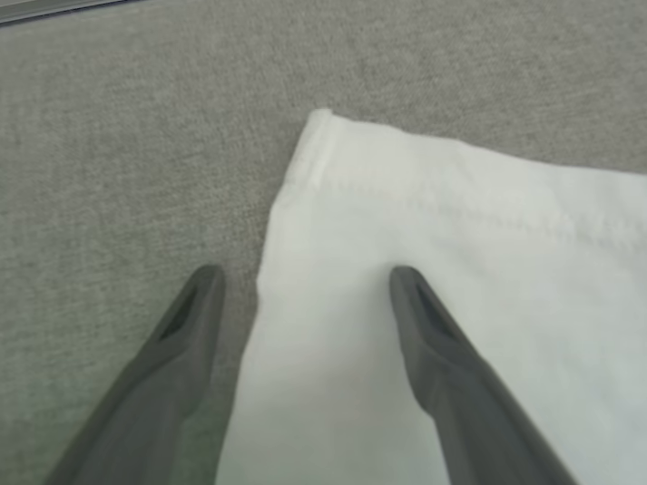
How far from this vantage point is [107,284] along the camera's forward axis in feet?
0.36

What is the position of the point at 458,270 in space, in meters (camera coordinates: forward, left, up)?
(0.108, -0.033, -0.007)

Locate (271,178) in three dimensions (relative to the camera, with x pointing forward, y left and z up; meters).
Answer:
(0.119, 0.014, 0.017)

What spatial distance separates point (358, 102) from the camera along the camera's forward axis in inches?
5.01

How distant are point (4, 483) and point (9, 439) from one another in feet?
0.03

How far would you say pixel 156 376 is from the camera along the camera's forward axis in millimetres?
76

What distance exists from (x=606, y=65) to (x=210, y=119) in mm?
117

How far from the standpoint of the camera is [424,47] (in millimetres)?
135

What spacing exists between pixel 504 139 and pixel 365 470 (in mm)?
92

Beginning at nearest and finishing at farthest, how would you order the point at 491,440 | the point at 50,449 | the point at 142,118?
the point at 491,440 < the point at 50,449 < the point at 142,118

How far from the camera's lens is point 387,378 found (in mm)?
99

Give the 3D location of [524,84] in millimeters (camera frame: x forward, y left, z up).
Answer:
(128, -58, 46)

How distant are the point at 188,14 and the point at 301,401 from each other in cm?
12.2

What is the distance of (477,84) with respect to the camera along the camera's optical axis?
5.07 inches

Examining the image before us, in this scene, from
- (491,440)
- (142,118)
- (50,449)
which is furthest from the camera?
(142,118)

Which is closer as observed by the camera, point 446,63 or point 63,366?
point 63,366

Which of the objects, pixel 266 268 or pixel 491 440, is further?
pixel 266 268

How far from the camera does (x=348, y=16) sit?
0.14 metres

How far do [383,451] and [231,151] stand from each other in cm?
8.4

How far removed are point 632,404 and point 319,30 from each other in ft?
0.43

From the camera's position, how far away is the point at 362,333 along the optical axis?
0.10 meters

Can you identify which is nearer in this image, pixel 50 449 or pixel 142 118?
pixel 50 449

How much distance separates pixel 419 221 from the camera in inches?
4.45
